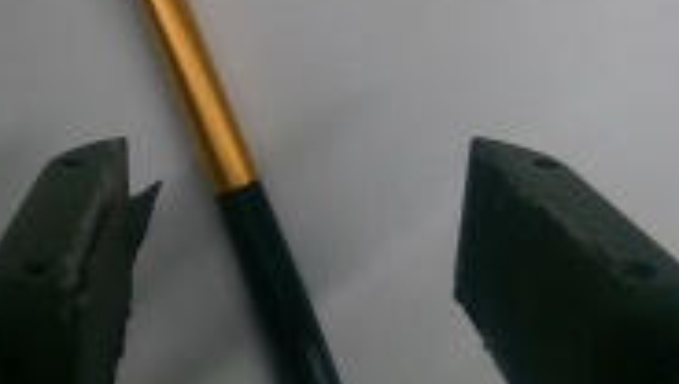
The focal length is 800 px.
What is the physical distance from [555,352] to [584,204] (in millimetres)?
16

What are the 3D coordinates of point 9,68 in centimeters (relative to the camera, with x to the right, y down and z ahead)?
(-5.3, -2.0, 12.2)

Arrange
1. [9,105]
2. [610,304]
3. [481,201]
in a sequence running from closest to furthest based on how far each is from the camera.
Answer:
[610,304] < [481,201] < [9,105]

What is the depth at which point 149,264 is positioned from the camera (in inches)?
5.02

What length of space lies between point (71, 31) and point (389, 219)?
61 millimetres

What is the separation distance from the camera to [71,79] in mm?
124

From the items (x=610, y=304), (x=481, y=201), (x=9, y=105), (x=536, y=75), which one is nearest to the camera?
(x=610, y=304)

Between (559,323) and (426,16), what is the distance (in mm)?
71

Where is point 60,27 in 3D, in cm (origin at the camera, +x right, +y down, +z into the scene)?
(-4.5, -2.7, 12.4)

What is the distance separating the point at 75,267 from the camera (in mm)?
72

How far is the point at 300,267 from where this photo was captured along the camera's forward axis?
13.4cm

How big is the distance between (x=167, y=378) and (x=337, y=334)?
2.9 cm

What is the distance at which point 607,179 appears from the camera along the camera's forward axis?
0.480 feet

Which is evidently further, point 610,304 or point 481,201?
point 481,201

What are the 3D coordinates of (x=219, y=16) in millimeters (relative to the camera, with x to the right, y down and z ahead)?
(-20, -29, 130)

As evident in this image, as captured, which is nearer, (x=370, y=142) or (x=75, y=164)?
(x=75, y=164)

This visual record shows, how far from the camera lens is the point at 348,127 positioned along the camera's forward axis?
0.445ft

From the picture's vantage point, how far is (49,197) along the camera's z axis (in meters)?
0.083

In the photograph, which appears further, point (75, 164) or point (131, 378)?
point (131, 378)

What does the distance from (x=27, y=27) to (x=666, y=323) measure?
0.099 m

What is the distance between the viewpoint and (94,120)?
0.411ft

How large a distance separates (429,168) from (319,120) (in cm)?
2.1

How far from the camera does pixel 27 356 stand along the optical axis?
0.069 metres
